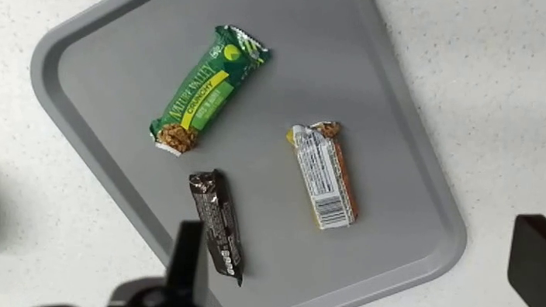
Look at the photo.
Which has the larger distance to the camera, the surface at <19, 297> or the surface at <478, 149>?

The surface at <19, 297>.

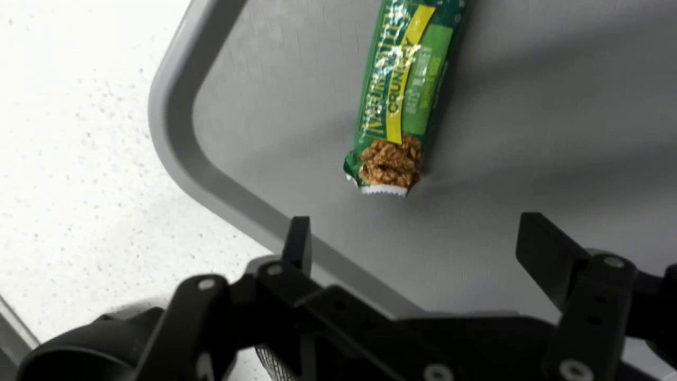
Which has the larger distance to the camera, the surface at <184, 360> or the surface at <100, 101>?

The surface at <100, 101>.

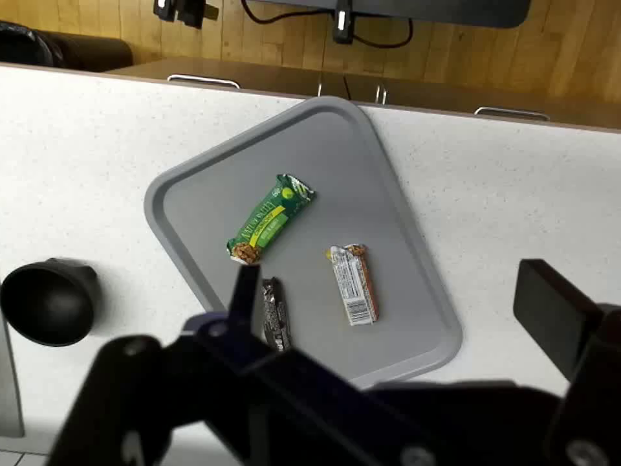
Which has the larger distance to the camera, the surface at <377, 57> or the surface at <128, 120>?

The surface at <377, 57>.

